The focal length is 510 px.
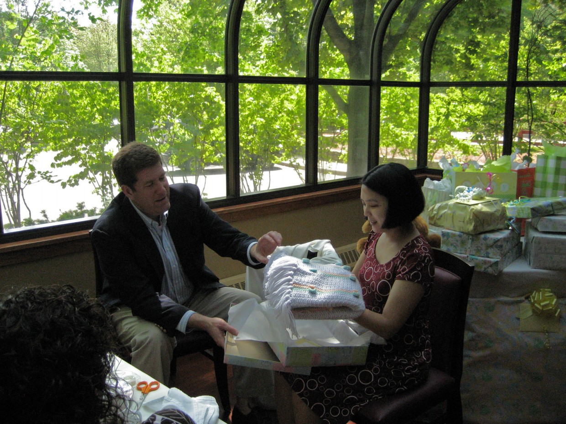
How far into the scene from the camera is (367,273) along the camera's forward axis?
6.19ft

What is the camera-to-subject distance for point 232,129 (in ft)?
11.2

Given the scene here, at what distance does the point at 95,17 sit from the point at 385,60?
2.59 meters

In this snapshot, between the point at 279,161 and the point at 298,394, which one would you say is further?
the point at 279,161

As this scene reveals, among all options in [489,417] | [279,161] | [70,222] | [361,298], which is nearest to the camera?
[361,298]

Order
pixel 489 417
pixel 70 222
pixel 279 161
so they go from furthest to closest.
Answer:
pixel 279 161 > pixel 70 222 > pixel 489 417

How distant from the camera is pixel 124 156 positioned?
2.13m

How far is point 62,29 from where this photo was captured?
2.59 m

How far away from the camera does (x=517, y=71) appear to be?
14.0 feet

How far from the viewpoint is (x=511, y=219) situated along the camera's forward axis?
250cm

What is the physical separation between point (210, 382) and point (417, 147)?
316cm

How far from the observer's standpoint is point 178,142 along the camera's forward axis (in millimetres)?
3191

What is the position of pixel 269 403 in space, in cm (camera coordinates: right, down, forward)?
(-6, 89, 235)

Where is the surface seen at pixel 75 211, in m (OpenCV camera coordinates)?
(-1.14, 0.00, 2.78)

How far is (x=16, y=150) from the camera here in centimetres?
254

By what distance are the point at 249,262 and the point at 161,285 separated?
40 centimetres

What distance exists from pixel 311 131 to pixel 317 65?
0.50m

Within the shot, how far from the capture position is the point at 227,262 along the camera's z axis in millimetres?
3369

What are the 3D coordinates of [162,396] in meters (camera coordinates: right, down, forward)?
(-0.29, 0.44, 1.20)

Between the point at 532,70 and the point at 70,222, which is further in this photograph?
the point at 532,70

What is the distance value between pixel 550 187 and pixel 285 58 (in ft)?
6.49

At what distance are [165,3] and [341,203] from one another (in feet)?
6.73

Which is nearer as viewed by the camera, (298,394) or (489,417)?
(298,394)
